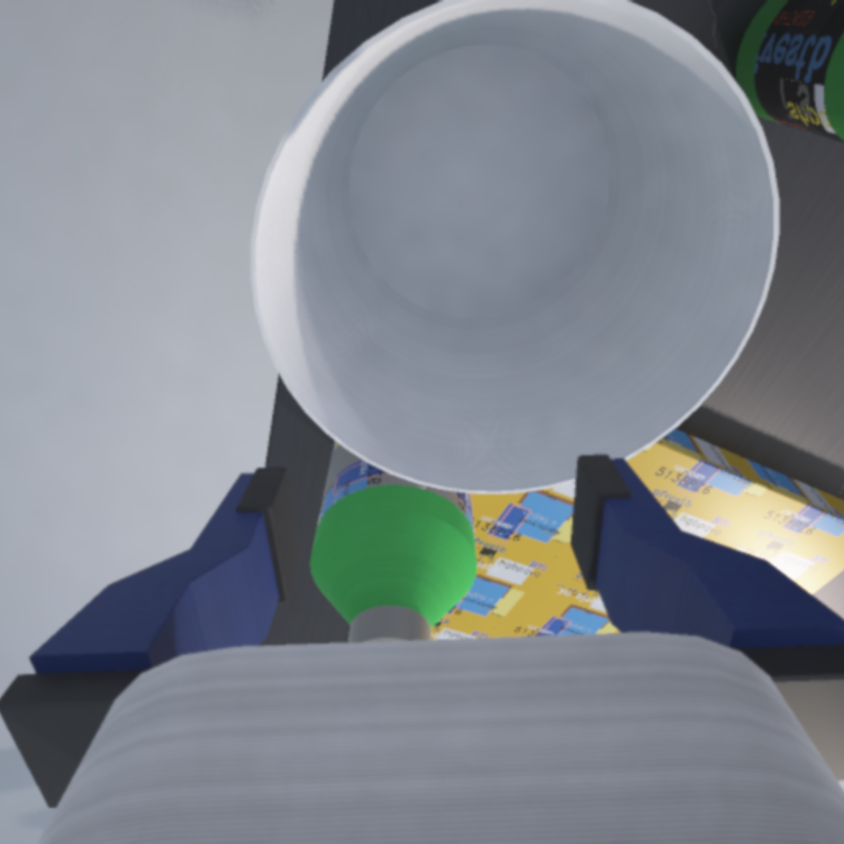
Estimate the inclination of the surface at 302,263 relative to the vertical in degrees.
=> 5
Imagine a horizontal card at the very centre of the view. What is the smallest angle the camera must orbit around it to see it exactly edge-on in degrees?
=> 55
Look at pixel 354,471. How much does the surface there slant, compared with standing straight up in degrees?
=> 0
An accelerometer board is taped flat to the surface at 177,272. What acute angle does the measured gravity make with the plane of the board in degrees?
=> 90
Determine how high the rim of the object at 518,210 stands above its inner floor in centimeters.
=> 10.7
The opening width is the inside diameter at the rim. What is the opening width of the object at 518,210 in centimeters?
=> 13.3
